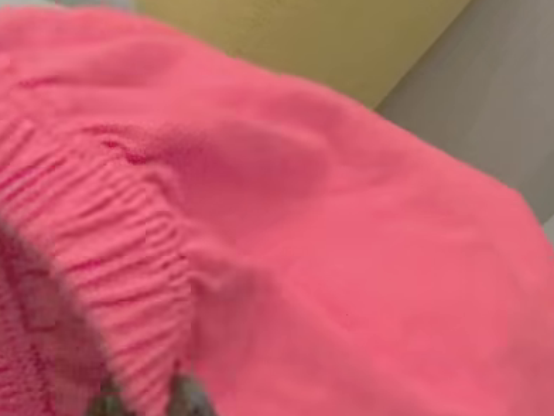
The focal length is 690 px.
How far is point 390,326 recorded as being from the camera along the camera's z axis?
131 millimetres

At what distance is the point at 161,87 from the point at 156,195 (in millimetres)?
31

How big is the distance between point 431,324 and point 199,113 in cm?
5.8

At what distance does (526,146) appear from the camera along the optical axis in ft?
2.80

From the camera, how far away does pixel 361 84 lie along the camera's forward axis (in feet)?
2.77

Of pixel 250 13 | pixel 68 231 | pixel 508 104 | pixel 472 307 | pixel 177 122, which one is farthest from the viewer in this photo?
pixel 508 104

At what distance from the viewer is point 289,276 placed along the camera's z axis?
0.416 feet

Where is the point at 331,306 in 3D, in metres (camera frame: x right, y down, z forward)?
(0.010, 0.018, 0.128)

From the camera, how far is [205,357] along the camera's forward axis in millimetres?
113

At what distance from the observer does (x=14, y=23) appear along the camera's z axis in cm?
13.2

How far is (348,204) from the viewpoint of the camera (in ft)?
0.49

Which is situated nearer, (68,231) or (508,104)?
(68,231)

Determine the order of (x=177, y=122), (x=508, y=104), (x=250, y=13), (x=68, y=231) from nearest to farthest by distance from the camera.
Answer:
(x=68, y=231), (x=177, y=122), (x=250, y=13), (x=508, y=104)

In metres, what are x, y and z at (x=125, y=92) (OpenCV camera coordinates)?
(-0.026, -0.020, 0.121)

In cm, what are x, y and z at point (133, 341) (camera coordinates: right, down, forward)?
(-2.0, 1.8, 9.4)

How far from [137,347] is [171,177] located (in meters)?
0.03

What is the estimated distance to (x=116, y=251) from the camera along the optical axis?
9.9cm

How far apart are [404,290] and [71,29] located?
0.08 meters

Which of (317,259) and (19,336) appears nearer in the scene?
(19,336)

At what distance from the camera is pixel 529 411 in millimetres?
135

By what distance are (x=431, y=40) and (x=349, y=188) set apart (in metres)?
0.77

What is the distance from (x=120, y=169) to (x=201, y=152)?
0.02 metres

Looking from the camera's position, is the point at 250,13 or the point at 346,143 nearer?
the point at 346,143
